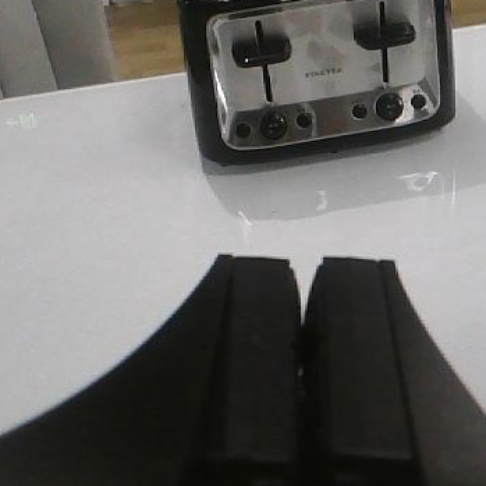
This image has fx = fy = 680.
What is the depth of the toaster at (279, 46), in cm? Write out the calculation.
Actual size ≈ 24.8 cm
Endpoints: (186, 60), (449, 23)
Size in pixels = √((449 − 186)² + (60 − 23)²) = 266 px
Distance = focal length × actual size / size in pixels = 680 × 24.8 / 266 = 63.4 cm
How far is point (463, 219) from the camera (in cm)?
57.6
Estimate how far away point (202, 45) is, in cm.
62.0
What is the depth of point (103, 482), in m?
0.06
